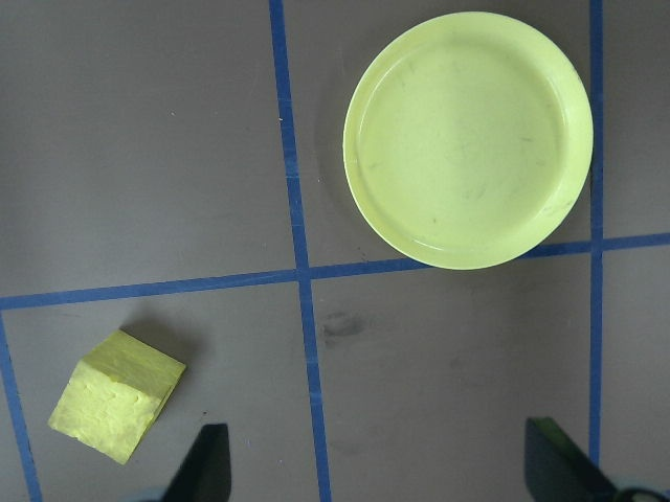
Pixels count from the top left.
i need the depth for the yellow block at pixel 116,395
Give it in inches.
About 13.0 inches.
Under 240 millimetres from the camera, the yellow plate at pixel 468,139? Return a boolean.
false
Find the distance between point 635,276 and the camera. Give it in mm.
Maybe 396 millimetres.
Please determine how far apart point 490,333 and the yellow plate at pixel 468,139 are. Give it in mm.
~158 millimetres
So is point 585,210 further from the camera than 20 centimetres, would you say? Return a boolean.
true
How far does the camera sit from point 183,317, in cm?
I'd say 38.4 centimetres.
